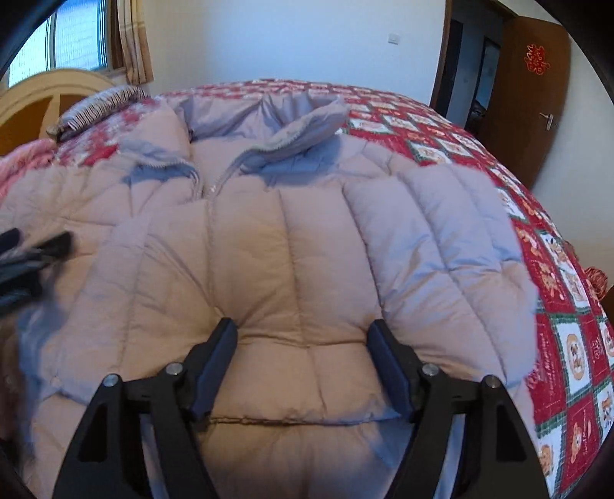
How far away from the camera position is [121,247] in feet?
0.422

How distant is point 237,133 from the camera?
0.878 feet

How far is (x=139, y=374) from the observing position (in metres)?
0.077

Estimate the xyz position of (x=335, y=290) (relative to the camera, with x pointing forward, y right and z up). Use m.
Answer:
(0.115, 0.018, -0.014)

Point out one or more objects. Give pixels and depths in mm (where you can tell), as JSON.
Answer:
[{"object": "bed", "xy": [568, 346]}, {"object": "quilted jacket", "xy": [292, 269], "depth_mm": 123}]

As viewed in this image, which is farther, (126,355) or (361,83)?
(361,83)

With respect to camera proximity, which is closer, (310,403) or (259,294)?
(310,403)

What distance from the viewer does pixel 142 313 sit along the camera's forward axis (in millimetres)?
98

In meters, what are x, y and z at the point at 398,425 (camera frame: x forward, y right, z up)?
(0.074, 0.041, -0.067)

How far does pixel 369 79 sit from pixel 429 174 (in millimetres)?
2024

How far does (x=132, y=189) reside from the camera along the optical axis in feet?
0.585

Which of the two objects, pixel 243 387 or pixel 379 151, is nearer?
pixel 243 387

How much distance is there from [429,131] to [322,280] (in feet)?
1.766

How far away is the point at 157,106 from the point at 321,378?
1.045 meters

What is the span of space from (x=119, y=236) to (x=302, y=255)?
13.6 cm

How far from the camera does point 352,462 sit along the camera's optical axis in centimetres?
6.6

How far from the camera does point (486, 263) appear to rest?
10.2 cm

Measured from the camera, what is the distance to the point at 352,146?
8.97 inches
